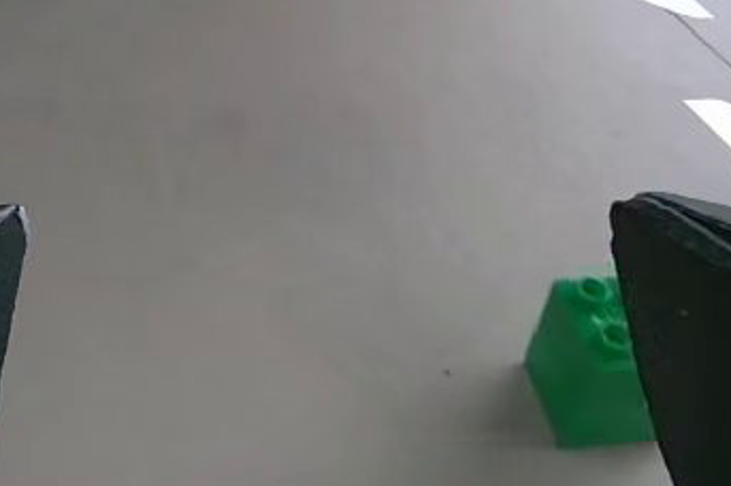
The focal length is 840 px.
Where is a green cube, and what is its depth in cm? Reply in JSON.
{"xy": [589, 361], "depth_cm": 20.8}
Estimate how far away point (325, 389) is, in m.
0.240
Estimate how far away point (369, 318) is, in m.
0.260
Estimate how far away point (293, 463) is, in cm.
22.1
